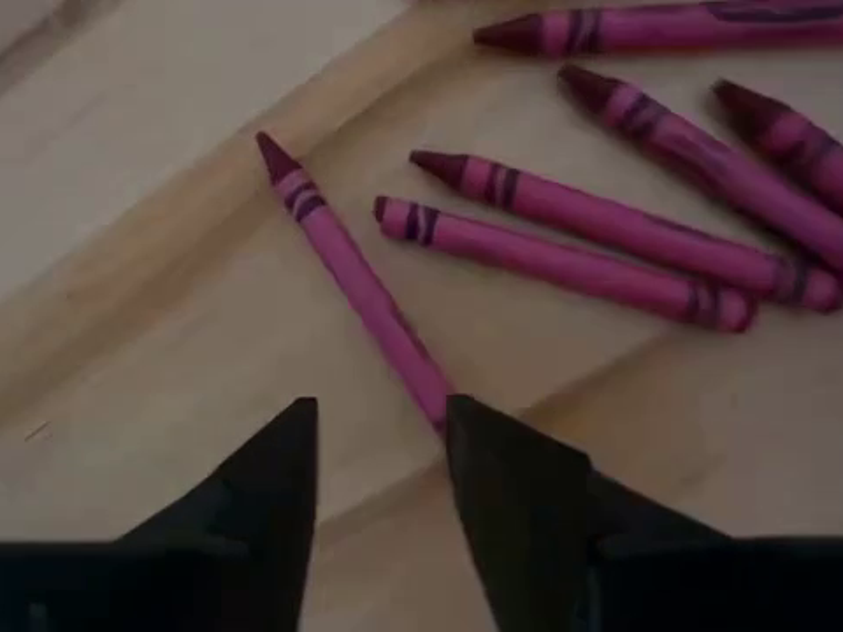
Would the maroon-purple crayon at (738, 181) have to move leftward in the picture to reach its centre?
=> yes
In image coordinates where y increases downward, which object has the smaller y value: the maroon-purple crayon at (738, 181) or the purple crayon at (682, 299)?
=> the maroon-purple crayon
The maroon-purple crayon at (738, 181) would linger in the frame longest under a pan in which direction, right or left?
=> right
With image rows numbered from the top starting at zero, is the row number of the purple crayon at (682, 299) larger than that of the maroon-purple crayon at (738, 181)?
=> yes
